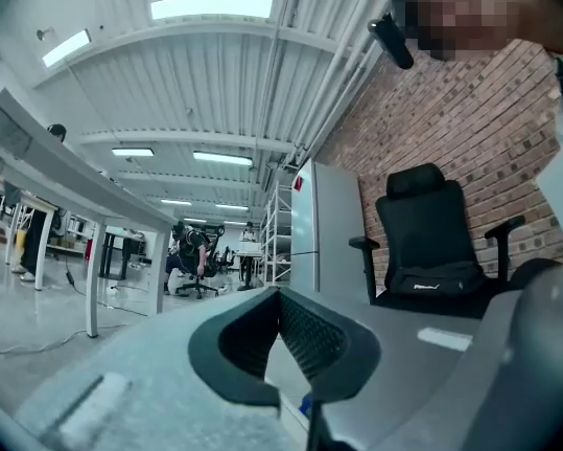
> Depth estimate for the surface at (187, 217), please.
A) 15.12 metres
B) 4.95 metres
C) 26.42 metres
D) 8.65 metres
B) 4.95 metres
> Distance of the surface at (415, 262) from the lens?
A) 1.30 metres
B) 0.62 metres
B) 0.62 metres
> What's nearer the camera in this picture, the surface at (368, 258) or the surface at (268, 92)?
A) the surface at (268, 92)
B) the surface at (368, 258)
B) the surface at (368, 258)
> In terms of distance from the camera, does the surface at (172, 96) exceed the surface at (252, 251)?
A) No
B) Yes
A) No
